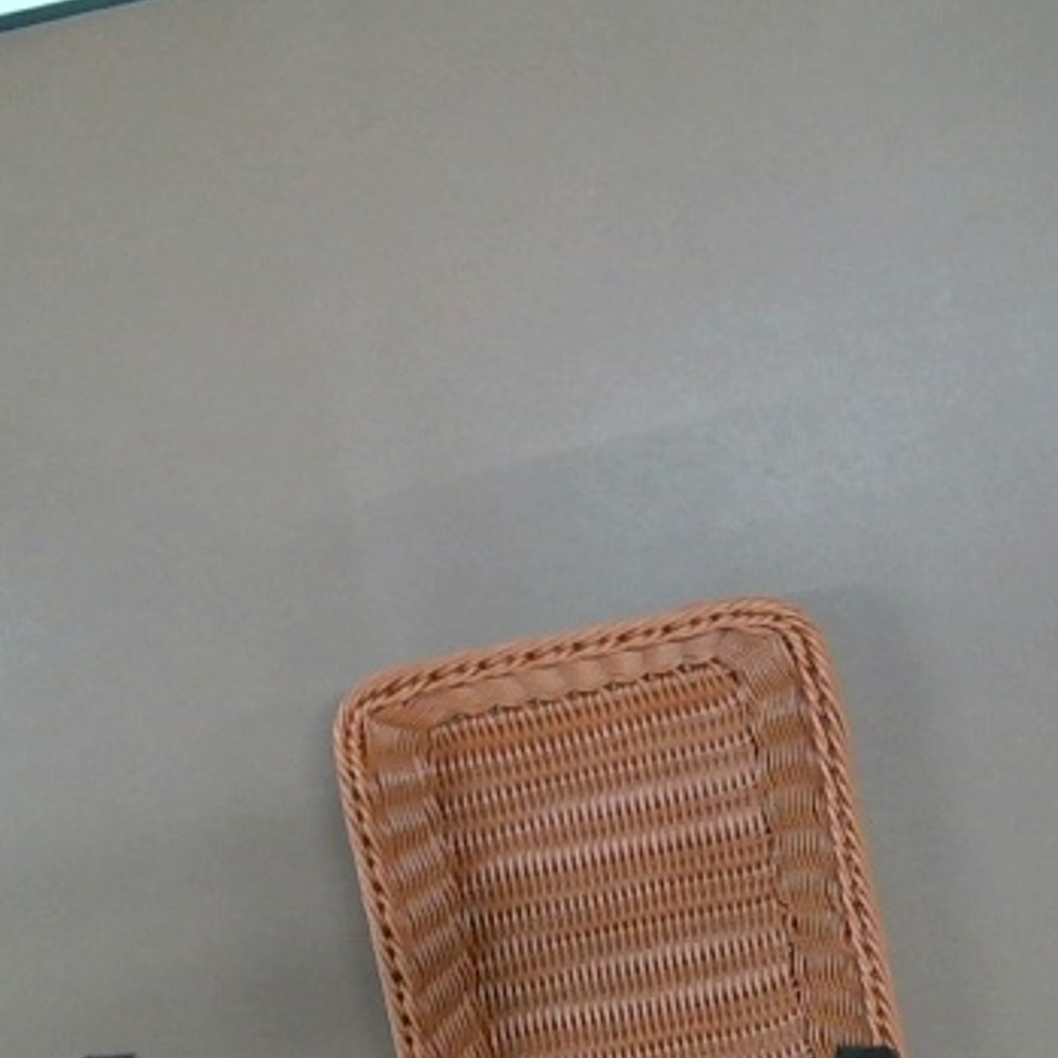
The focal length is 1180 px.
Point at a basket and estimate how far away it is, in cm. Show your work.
Pixel: (604, 820)
Endpoints: (391, 1018), (878, 921)
Size in the image = √((878 - 391)² + (1018 - 921)²) = 497 px
Actual size ≈ 24.4 cm
Distance = focal length × actual size / size in the image = 1180 × 24.4 / 497 = 57.9 cm
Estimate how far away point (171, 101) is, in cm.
62.3
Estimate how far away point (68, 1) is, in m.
0.624
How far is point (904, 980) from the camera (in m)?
0.625
